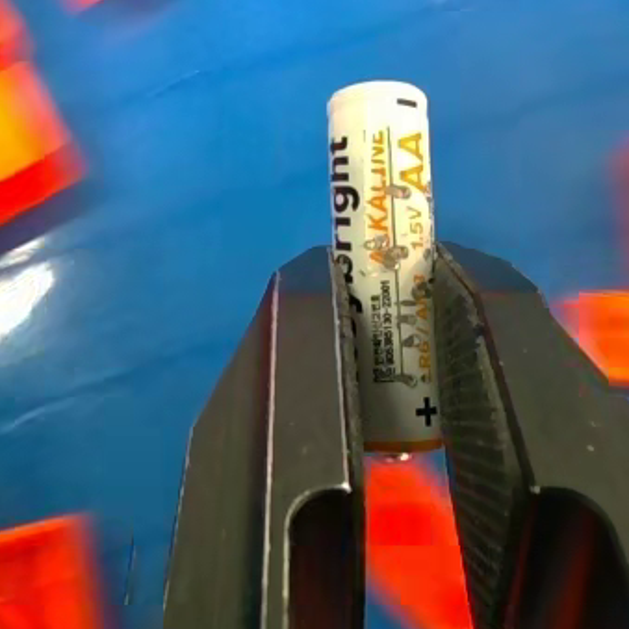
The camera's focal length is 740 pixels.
[INFO] the AA battery width estimate: 0.4 inches.
[INFO] the AA battery max extent: 1.9 inches.
[INFO] camera range to the AA battery: 3.7 inches.
